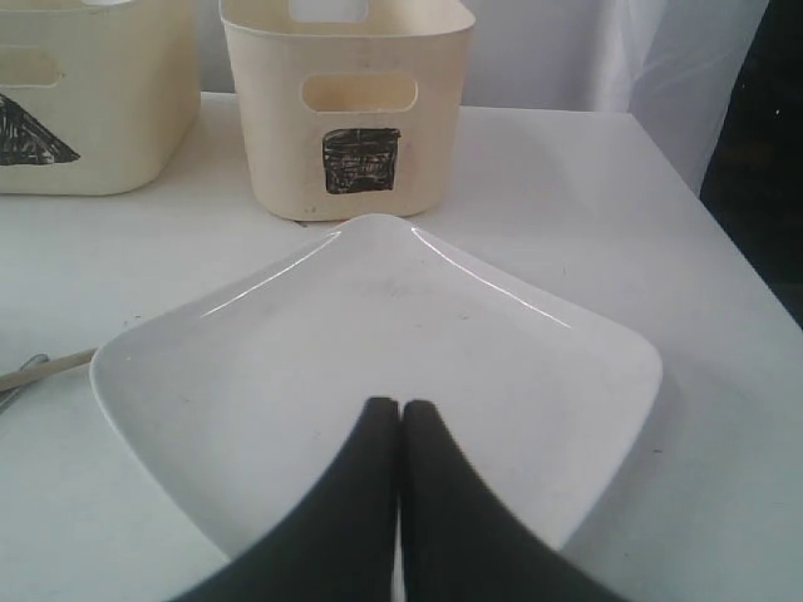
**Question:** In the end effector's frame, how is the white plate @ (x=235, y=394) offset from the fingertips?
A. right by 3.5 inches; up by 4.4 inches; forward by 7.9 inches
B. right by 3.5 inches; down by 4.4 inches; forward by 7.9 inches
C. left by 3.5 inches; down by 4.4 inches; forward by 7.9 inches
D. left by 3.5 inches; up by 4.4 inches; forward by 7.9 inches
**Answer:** C

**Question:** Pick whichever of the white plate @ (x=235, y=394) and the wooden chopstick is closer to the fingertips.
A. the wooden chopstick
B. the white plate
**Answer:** B

